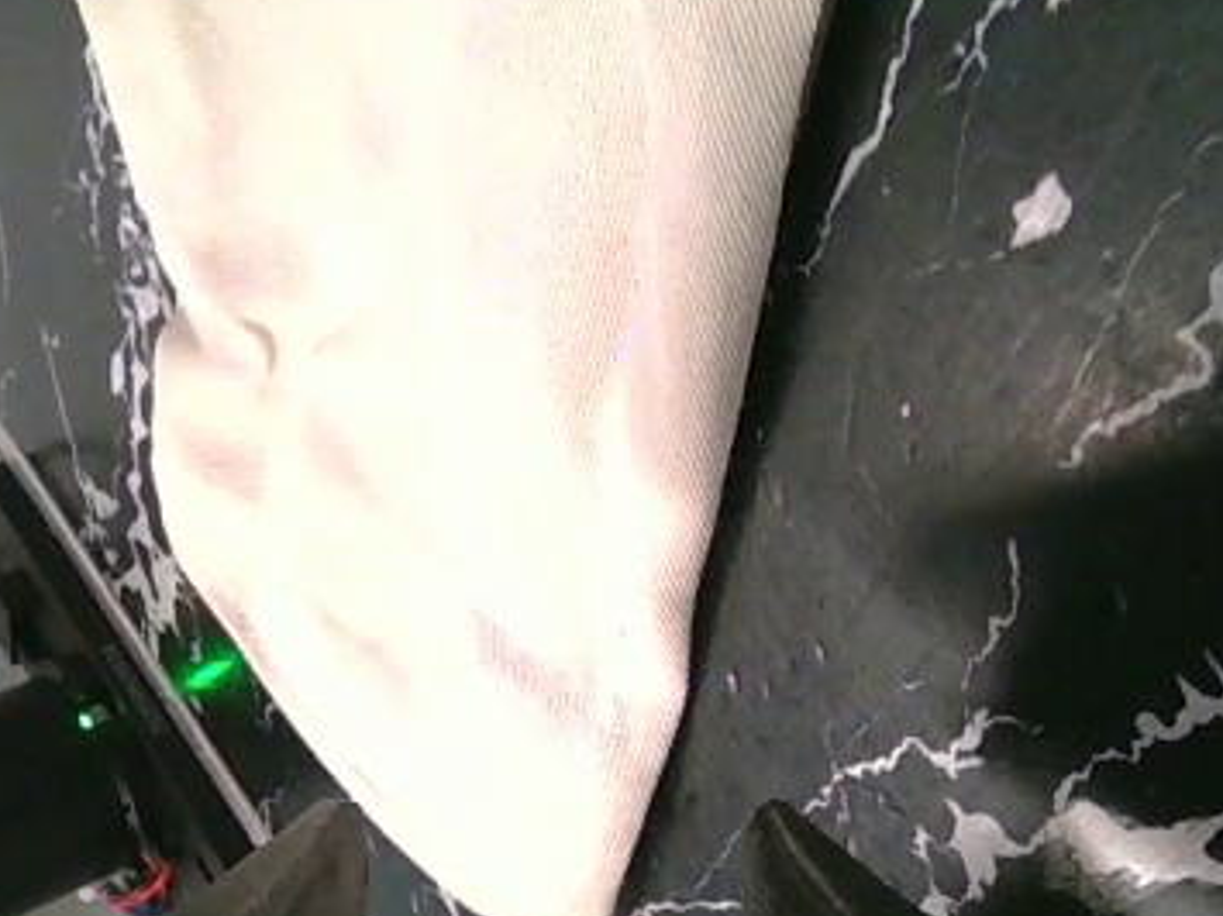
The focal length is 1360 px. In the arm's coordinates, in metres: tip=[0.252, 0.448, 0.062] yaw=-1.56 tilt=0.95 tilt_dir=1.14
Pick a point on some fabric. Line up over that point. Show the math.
Fabric: pixel (456, 70)
Where the gripper would land: (810, 710)
Offset right in the image ≈ -0.057 m
Offset up in the image ≈ 0.072 m
Image right, in the arm's axes = (cos(yaw), sin(yaw)) = (cos(-1.56), sin(-1.56)) = (0.011, -1.000)
Image up, in the arm's axes = (-sin(yaw), cos(yaw)) = (1.000, 0.011)
Move = offset right · image right + offset up · image up = -0.057 · (0.011, -1.000) + 0.072 · (1.000, 0.011) = (0.071, 0.058) m
Goal = tip + move = (0.252, 0.448) + (0.071, 0.058) = (0.323, 0.506) m
Length of the move = √(0.071² + 0.058²) = 0.092 m
Lined up before moving (within 0.02 m)? 0.092 ≥ 0.02, so no
